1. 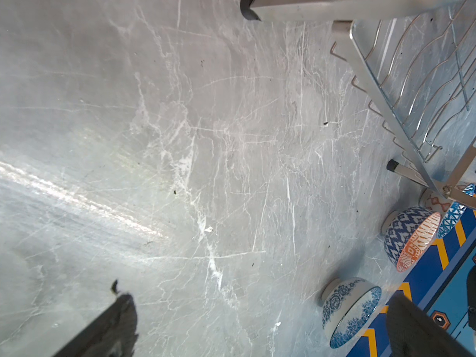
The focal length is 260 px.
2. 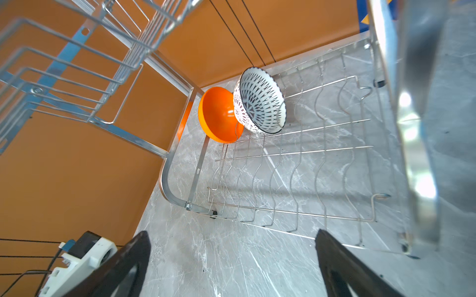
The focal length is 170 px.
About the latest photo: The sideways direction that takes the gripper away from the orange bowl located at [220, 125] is right.
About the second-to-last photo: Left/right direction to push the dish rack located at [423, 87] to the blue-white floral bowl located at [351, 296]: left.
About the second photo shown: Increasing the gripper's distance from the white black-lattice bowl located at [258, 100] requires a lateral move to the left.
